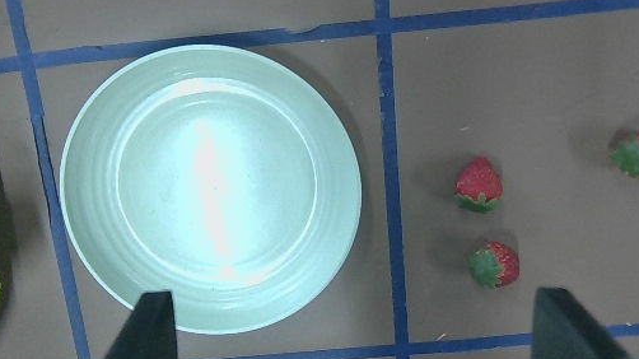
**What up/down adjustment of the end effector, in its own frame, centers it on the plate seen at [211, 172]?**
Move 2.3 cm down.

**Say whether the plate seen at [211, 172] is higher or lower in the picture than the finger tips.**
The plate seen at [211, 172] is higher in the picture.

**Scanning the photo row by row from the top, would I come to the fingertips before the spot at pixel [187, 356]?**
Yes.

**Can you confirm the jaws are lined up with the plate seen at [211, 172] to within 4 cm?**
No

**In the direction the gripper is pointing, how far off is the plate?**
It's 24.7 cm.

